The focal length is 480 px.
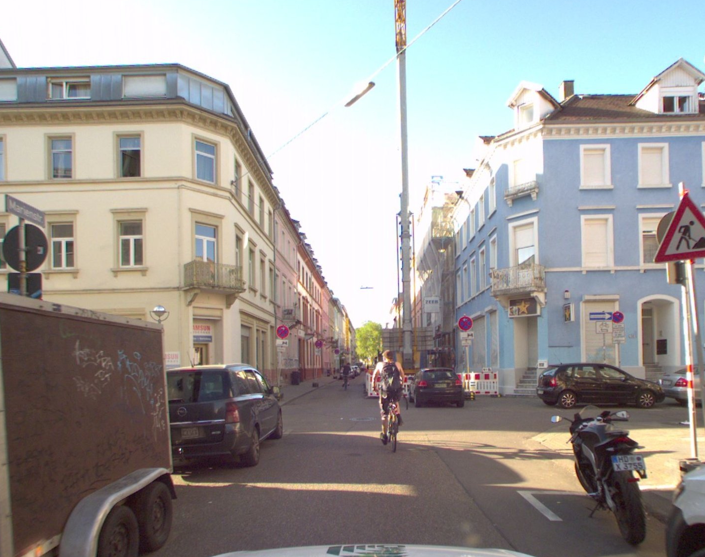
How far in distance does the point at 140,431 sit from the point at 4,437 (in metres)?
1.82

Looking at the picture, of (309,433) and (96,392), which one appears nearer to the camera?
(96,392)

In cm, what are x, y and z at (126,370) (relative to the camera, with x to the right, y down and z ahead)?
(-196, 79, 414)

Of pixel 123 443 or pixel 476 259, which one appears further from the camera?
pixel 476 259

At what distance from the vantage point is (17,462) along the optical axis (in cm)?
267

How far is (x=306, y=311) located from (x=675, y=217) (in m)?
41.8

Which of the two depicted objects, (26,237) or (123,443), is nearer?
(123,443)

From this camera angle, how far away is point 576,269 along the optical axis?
1952 centimetres

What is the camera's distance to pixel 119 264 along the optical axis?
20447 mm

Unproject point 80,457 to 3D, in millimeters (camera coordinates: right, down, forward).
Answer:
(-1917, 1239, 3258)

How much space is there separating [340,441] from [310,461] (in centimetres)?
197

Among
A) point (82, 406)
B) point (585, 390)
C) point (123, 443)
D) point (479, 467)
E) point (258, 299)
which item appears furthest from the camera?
point (258, 299)

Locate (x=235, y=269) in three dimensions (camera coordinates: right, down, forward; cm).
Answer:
(-488, -31, 2065)

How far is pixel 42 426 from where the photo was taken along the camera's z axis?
2.91m

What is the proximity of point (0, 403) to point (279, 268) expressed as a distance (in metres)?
30.4

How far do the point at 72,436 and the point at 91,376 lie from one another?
1.65ft

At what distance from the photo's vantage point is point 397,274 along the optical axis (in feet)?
97.0

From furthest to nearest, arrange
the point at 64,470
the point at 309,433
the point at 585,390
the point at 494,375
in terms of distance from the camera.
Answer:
the point at 494,375, the point at 585,390, the point at 309,433, the point at 64,470

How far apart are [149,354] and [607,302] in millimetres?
19039

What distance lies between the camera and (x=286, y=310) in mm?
33997

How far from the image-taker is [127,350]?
425 cm

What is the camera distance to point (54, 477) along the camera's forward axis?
291 centimetres

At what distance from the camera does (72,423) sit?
321 cm
